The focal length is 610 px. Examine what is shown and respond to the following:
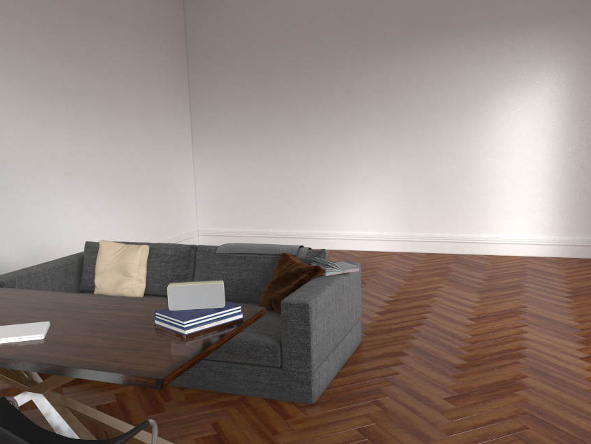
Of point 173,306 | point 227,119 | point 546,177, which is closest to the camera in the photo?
point 173,306

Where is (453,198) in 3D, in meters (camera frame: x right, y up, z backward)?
(2.06, 0.31, -8.13)

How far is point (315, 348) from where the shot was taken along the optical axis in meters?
3.75

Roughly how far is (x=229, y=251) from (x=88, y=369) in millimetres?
2478

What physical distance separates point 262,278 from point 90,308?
164cm

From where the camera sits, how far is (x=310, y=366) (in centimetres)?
370

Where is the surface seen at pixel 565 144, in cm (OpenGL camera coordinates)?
(327, 94, -758)

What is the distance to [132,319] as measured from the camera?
3.04 meters

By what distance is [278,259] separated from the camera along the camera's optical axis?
4.66 metres

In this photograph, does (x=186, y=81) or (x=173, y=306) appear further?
(x=186, y=81)

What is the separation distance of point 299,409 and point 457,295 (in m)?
2.95

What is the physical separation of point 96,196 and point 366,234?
12.0 feet

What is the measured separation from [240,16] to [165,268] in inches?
199

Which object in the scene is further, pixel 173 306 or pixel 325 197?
pixel 325 197

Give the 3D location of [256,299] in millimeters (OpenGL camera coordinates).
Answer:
(-303, -598, -4682)

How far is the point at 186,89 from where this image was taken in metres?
9.16

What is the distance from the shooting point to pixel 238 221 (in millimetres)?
9241

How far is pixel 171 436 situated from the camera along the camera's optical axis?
337cm

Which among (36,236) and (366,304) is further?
(36,236)

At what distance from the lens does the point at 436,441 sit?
10.6ft

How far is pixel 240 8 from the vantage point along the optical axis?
875 cm

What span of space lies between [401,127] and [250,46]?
2.46 meters

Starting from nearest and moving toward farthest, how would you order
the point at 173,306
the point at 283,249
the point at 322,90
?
the point at 173,306 < the point at 283,249 < the point at 322,90
